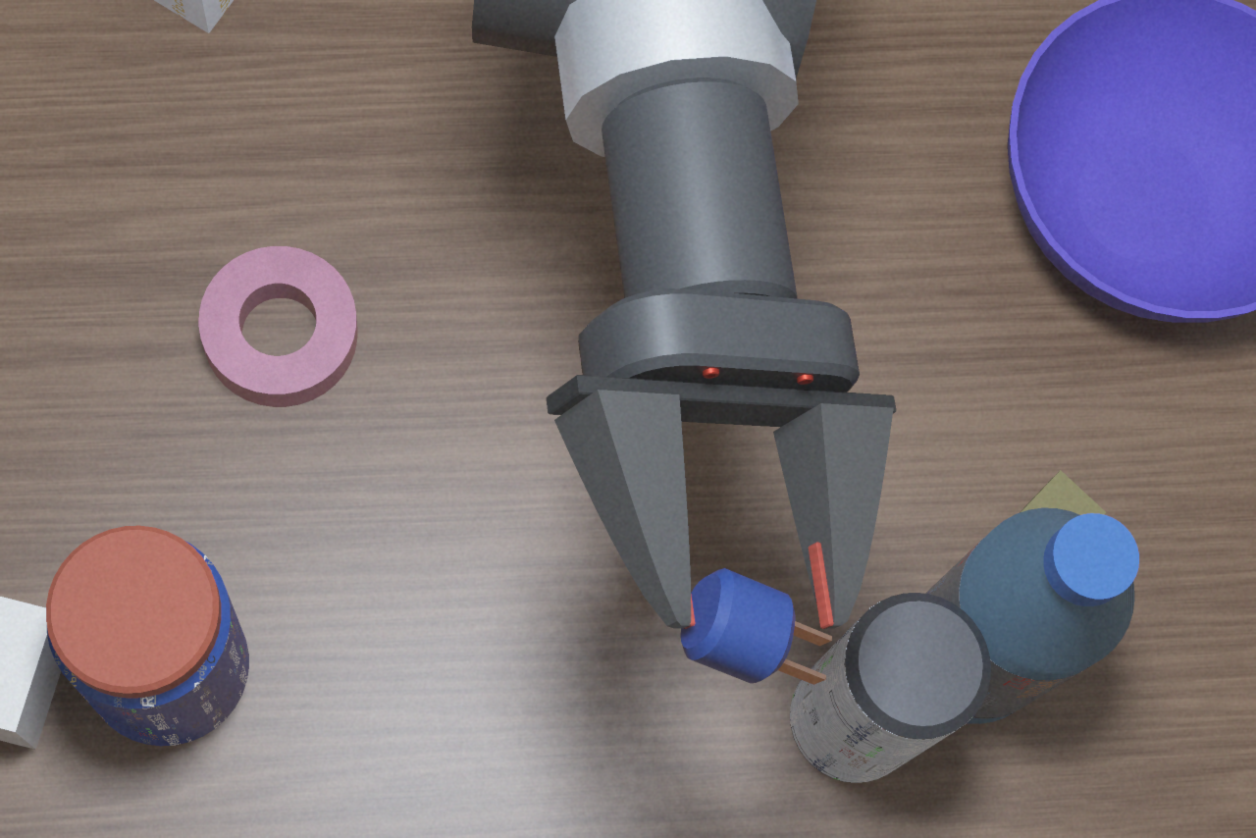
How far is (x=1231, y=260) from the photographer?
39.15 inches

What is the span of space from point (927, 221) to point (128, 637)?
1.327 ft

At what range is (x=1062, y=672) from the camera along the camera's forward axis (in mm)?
819

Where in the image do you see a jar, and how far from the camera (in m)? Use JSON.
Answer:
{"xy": [147, 635], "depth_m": 0.797}

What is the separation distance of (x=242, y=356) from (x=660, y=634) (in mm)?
208

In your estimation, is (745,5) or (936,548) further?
(936,548)

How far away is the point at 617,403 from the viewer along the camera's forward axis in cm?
65.7

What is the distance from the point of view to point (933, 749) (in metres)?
0.934

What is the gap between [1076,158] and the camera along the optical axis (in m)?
1.009

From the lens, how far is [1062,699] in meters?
0.945

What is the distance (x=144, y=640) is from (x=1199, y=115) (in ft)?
1.719

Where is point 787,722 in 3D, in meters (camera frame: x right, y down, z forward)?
(0.066, 0.125, 0.932)

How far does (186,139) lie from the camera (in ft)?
3.213

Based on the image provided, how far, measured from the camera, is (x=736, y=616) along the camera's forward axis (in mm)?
653

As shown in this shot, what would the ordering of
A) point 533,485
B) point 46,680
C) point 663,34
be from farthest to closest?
point 533,485 → point 46,680 → point 663,34

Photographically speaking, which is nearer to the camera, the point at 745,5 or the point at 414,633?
the point at 745,5

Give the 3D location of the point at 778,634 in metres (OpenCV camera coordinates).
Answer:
(0.044, 0.063, 0.659)

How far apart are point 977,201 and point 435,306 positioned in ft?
0.805
